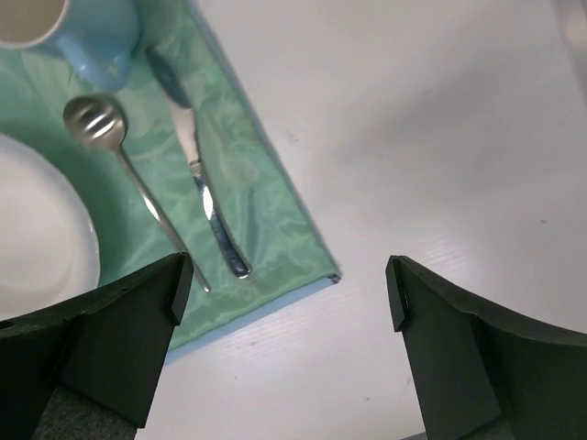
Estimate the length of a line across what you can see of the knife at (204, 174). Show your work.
Real size ≈ 21.5 cm
Edge pixels: (159, 54), (243, 277)
Size in the image = √((243 − 159)² + (277 − 54)²) = 238 px
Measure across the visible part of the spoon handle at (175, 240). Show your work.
Real size ≈ 15.9 cm
Edge pixels: (116, 151), (209, 290)
Size in the image = √((209 − 116)² + (290 − 151)²) = 167 px
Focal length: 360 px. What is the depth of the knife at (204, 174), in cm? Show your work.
Distance from the camera = focal length × real size ÷ size in the image = 360 × 21.5 ÷ 238 = 32.5 cm
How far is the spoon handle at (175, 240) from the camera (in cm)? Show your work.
Distance from the camera = focal length × real size ÷ size in the image = 360 × 15.9 ÷ 167 = 34.3 cm
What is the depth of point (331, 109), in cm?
31.3
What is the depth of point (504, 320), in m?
0.08
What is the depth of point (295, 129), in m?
0.32
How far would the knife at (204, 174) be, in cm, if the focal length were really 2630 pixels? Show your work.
Distance from the camera = focal length × real size ÷ size in the image = 2630 × 21.5 ÷ 238 = 237.6 cm
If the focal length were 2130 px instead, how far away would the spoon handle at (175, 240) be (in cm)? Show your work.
Distance from the camera = focal length × real size ÷ size in the image = 2130 × 15.9 ÷ 167 = 202.8 cm
